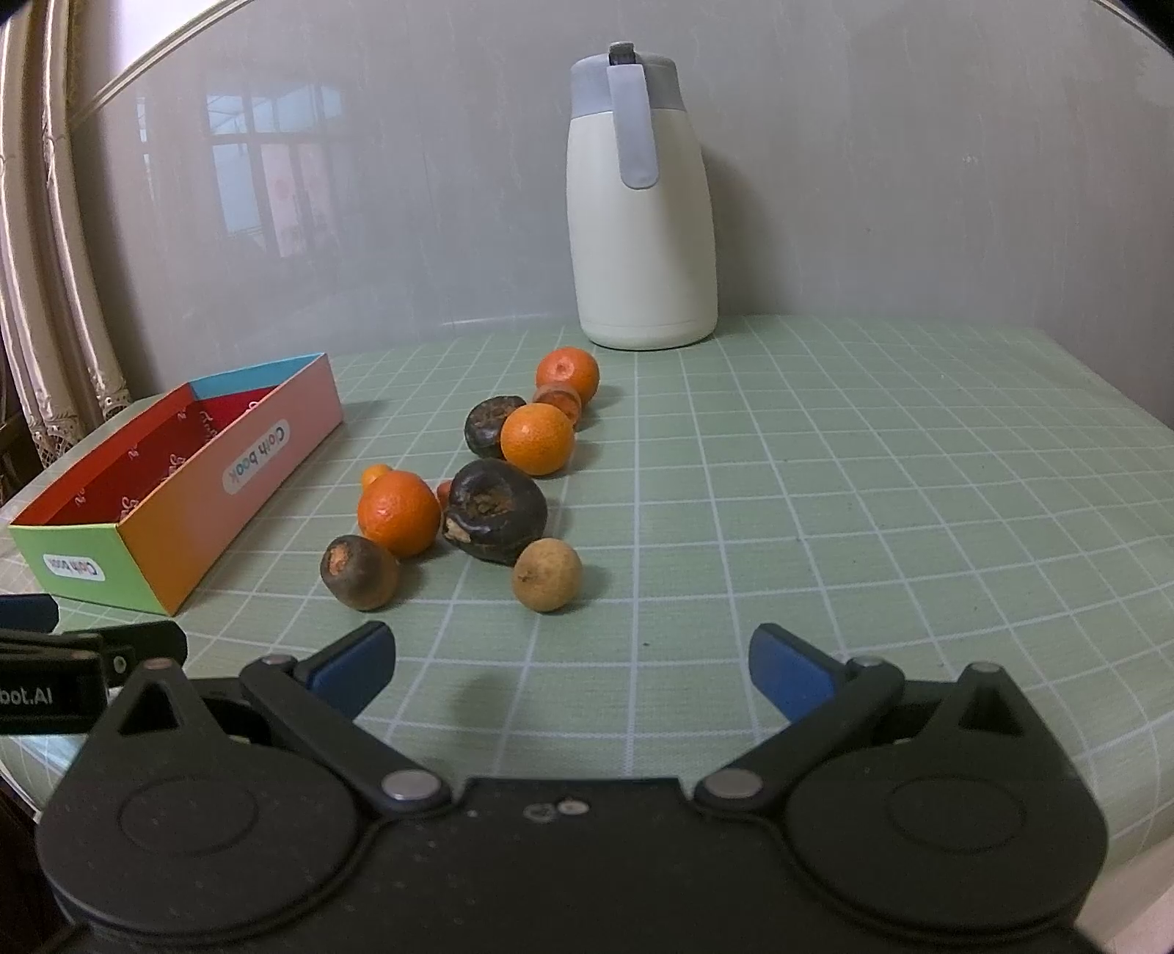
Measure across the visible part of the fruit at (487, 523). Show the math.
Actual size ~ 4.2 cm
Opposite edges: (469, 554), (520, 470)
Size in pixels = sqrt((520 - 469)**2 + (554 - 470)**2) = 98 px
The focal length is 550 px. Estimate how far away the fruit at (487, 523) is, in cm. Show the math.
Depth = focal length * actual size / size in pixels = 550 * 4.2 / 98 = 23.6 cm
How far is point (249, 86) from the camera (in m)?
0.42
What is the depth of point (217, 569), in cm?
24.7
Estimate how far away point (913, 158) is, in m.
0.39
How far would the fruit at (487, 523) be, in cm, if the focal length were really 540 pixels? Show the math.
Depth = focal length * actual size / size in pixels = 540 * 4.2 / 98 = 23.1 cm
